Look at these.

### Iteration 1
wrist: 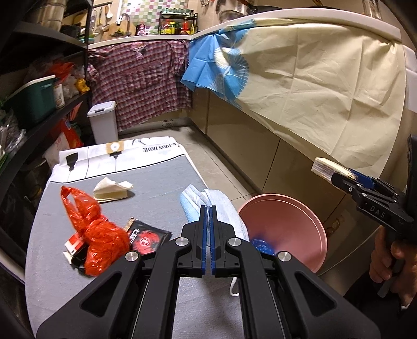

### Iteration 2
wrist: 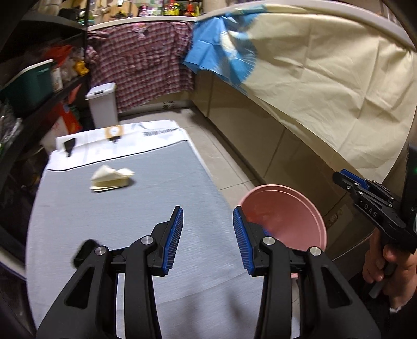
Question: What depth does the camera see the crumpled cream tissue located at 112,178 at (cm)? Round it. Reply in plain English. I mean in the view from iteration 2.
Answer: Roughly 29 cm.

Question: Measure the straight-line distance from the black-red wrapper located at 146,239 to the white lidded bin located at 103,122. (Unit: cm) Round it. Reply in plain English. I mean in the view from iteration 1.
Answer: Estimated: 94 cm.

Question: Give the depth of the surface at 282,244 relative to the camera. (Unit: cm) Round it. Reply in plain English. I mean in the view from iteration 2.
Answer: Approximately 7 cm.

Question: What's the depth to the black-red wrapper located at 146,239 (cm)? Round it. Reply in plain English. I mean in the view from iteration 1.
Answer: It's 24 cm away.

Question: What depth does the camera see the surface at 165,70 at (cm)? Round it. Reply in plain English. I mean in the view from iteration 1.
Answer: Approximately 102 cm.

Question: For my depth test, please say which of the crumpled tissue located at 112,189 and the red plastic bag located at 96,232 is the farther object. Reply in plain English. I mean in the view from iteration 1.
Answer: The crumpled tissue is the more distant one.

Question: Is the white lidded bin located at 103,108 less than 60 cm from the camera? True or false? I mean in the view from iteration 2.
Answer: False.

